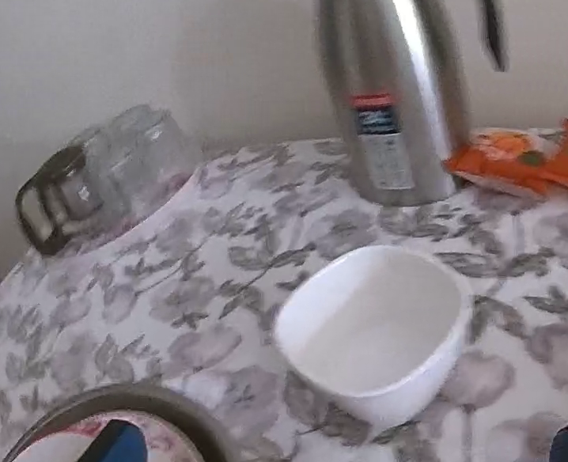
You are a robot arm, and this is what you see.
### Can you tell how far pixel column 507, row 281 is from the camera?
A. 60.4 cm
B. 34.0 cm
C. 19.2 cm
B. 34.0 cm

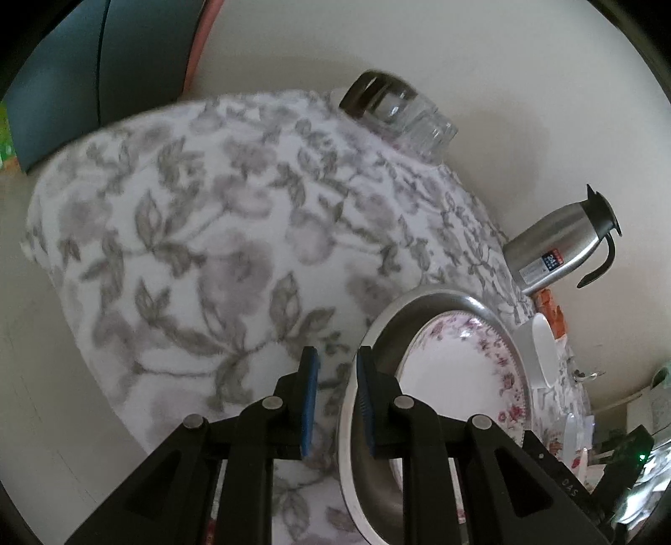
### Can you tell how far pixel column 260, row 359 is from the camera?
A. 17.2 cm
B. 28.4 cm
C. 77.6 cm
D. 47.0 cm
A. 17.2 cm

